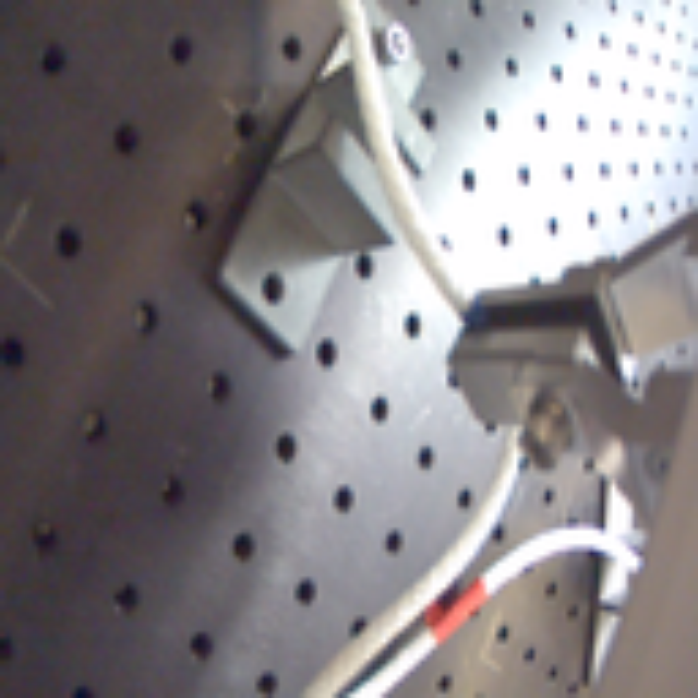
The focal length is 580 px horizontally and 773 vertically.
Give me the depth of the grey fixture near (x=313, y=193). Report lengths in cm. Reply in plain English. The camera is separated from the grey fixture near (x=313, y=193) by 15.3 cm.
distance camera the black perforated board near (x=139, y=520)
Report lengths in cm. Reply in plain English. The distance from the camera to the black perforated board near (x=139, y=520) comes out to 14.0 cm.
